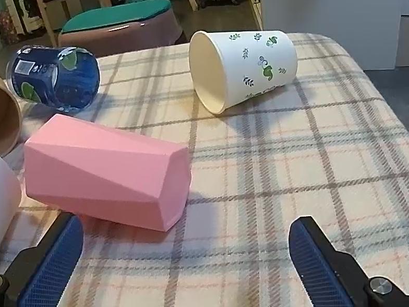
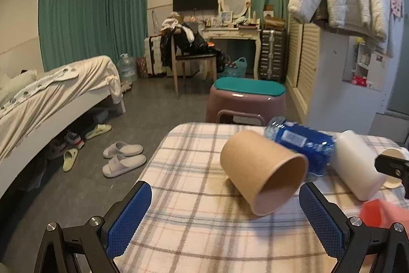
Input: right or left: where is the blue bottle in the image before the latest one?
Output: left
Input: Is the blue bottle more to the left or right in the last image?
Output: right
